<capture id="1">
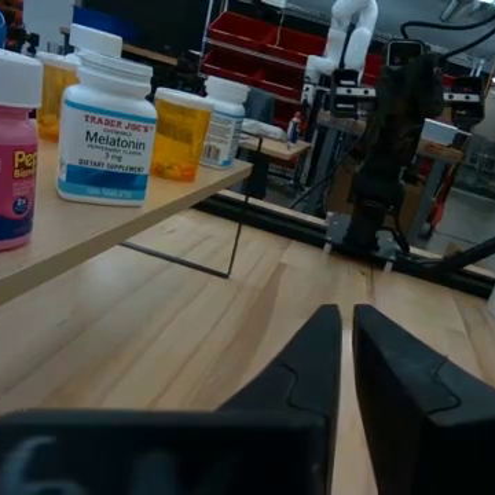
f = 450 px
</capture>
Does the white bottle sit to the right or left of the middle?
left
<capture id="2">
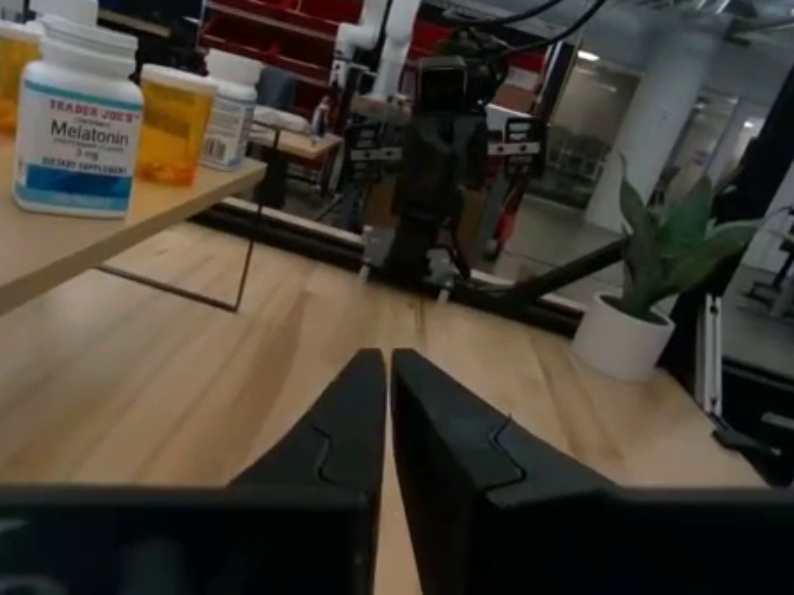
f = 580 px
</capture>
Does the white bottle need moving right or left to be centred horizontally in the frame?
right
